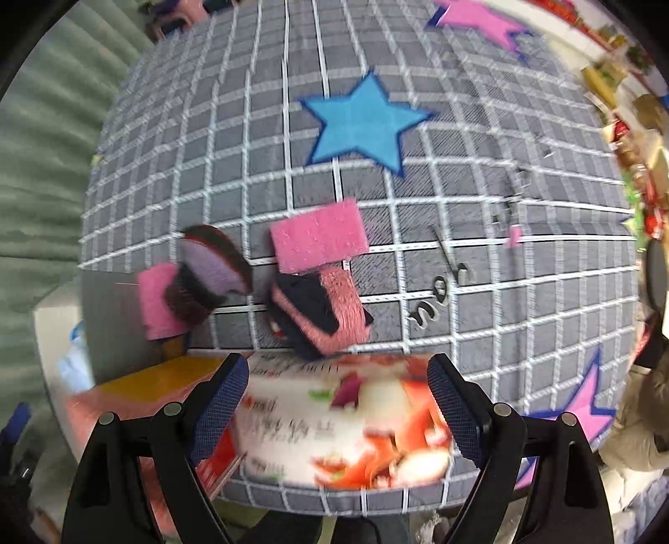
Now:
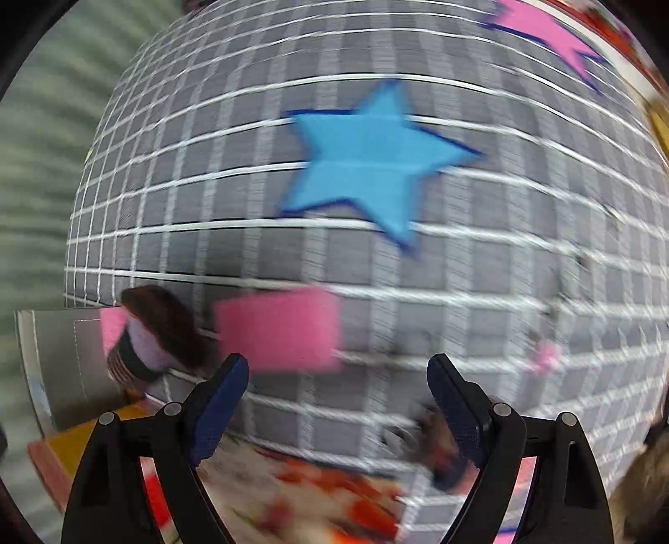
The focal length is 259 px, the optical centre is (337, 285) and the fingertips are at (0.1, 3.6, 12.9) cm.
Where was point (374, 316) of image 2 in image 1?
[390, 218]
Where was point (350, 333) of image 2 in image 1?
[376, 232]
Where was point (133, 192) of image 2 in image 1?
[163, 175]
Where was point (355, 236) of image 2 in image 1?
[364, 170]
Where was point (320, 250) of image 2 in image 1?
[340, 182]
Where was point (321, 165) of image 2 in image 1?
[330, 129]
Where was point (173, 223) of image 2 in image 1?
[213, 186]
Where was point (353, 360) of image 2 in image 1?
[382, 251]
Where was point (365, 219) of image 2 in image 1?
[368, 159]
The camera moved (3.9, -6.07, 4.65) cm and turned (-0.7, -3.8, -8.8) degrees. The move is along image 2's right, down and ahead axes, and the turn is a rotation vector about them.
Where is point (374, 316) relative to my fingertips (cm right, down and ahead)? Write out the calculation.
In image 1: (390, 218)
Lens distortion: small
Corrected for the turn = (390, 218) rotated by (0.7, 3.8, 8.8) degrees = (418, 224)
Disparity in y = 224 - 316 = -92 px
Pixels from centre = 224 - 285 = -61 px
Depth = (focal length * move down - pixels from centre * move ahead) / disparity = (259 * (-6.07) - (-61) * 4.65) / (-92) = (-1572.13 - (-283.65)) / (-92) = -1288.48 / (-92) = 14.0 cm
Right of the camera = (x - centre x) * depth / focal length = (374 - 337) * 14.0 / 259 = 2.0 cm
Down from the camera = (y - centre y) * depth / focal length = (316 - 285) * 14.0 / 259 = 1.7 cm
From the fingertips = (right, down, depth) - fingertips = (2.0, 1.7, 14.0) - (0.1, 3.6, 12.9) = (1.9, -1.9, 1.1) cm
If I closed now, would that point be between the fingertips? no
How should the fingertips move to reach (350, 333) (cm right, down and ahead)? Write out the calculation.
In image 1: (376, 232)
Lens distortion: small
Corrected for the turn = (376, 232) rotated by (0.7, 3.8, 8.8) degrees = (402, 236)
Disparity in y = 236 - 333 = -97 px
Pixels from centre = 236 - 285 = -49 px
Depth = (focal length * move down - pixels from centre * move ahead) / disparity = (259 * (-6.07) - (-49) * 4.65) / (-97) = (-1572.13 - (-227.85)) / (-97) = -1344.28 / (-97) = 13.9 cm
Right of the camera = (x - centre x) * depth / focal length = (350 - 337) * 13.9 / 259 = 0.7 cm
Down from the camera = (y - centre y) * depth / focal length = (333 - 285) * 13.9 / 259 = 2.6 cm
From the fingertips = (right, down, depth) - fingertips = (0.7, 2.6, 13.9) - (0.1, 3.6, 12.9) = (0.6, -1.0, 1.0) cm
If I closed now, would that point be between the fingertips? maybe
